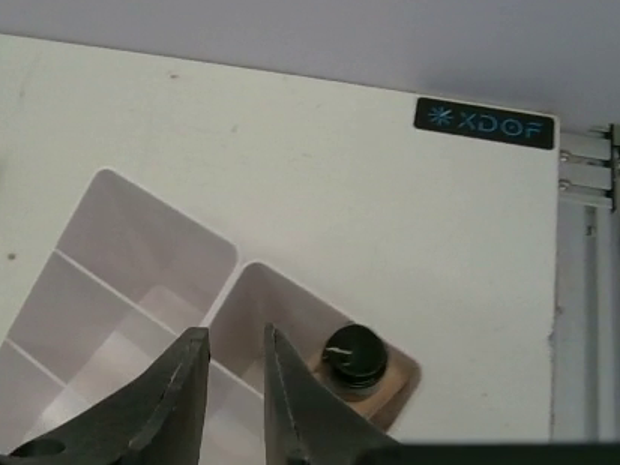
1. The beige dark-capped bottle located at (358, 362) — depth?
7.7 inches
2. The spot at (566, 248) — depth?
17.8 inches
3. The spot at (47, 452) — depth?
2.7 inches
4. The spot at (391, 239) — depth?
17.2 inches
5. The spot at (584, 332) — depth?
16.7 inches
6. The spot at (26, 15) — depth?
20.4 inches
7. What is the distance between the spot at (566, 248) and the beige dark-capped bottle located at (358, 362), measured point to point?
12.3 inches
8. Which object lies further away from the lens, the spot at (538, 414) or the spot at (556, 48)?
the spot at (556, 48)
